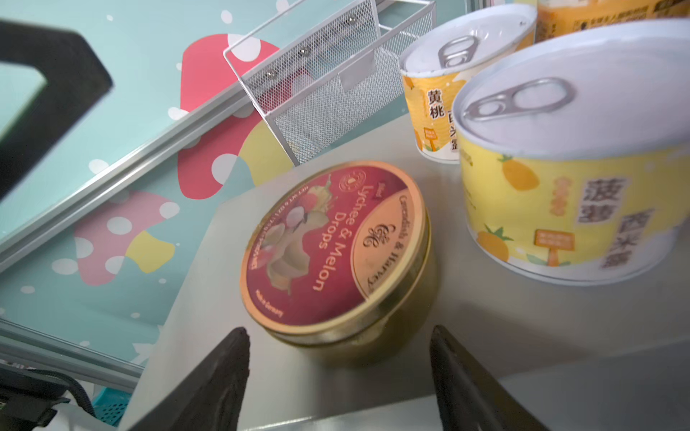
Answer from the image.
What is the true 3D distance from the spot at (x=185, y=328) to the tin at pixel (x=336, y=250) (meters)? Use a full sentence.
Answer:
The vector from the spot at (x=185, y=328) to the tin at pixel (x=336, y=250) has a length of 0.14 m.
What's the range from the camera to the tin at pixel (x=336, y=250) (meters)? Use a full sentence.
Answer:
Measured from the camera, the tin at pixel (x=336, y=250) is 0.11 m away.
The spot at (x=95, y=307) is how far from the camera (meters)? Use a full sentence.
Answer:
The spot at (x=95, y=307) lies at roughly 0.44 m from the camera.
